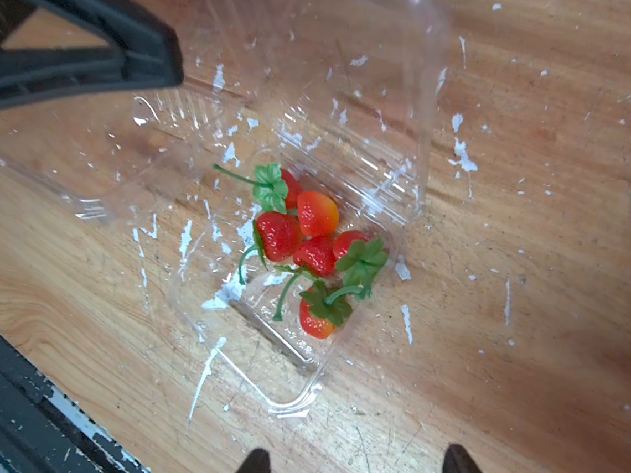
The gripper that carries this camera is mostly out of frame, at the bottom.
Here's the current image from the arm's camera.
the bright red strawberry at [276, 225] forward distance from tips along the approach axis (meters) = 0.126
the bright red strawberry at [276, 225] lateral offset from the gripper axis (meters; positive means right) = -0.048
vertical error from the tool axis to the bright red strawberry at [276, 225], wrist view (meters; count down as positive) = -0.012
